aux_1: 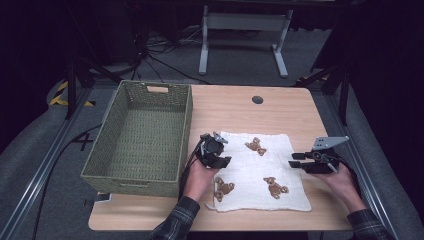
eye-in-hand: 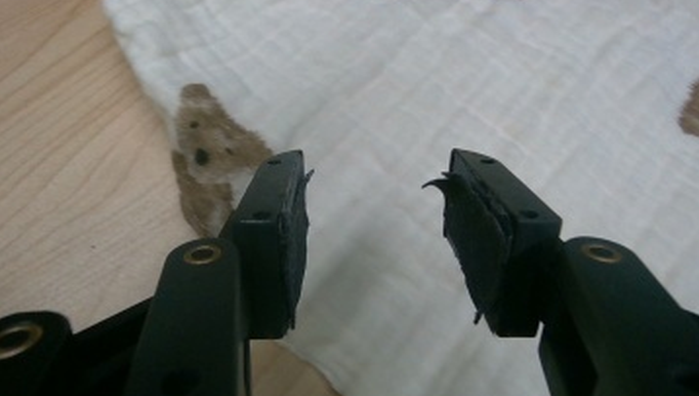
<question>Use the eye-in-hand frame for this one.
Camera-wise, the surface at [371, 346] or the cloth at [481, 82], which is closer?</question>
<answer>The surface at [371, 346].</answer>
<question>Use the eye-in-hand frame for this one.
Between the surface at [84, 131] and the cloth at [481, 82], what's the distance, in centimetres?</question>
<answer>14.7 centimeters.</answer>
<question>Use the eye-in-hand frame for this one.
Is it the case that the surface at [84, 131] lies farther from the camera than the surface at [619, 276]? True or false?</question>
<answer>True.</answer>
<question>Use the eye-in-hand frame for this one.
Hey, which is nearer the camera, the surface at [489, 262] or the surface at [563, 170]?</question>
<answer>The surface at [489, 262].</answer>
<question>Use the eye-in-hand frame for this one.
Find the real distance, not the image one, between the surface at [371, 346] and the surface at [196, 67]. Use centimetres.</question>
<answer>11.7 centimeters.</answer>
